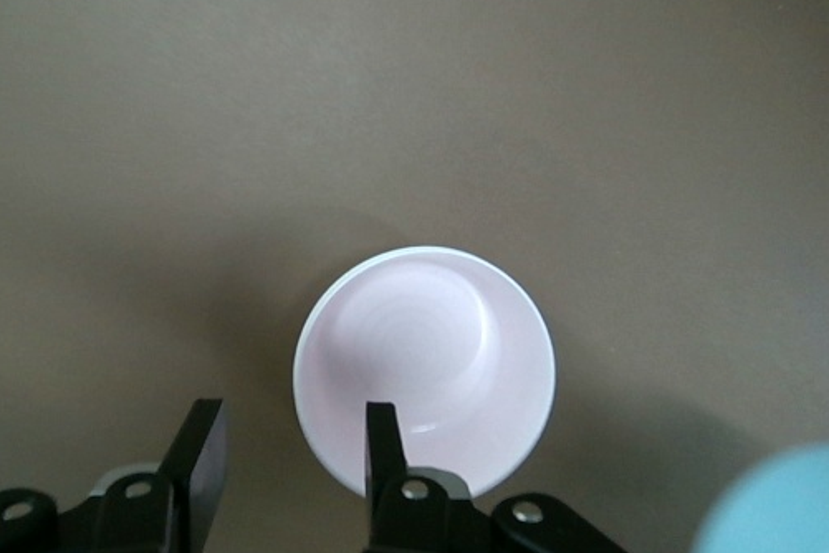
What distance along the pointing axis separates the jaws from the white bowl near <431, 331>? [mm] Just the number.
174
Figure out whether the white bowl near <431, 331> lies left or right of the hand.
right
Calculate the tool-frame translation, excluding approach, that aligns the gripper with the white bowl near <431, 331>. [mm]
right by 61 and down by 26
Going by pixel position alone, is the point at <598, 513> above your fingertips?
no
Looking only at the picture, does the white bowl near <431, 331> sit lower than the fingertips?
no
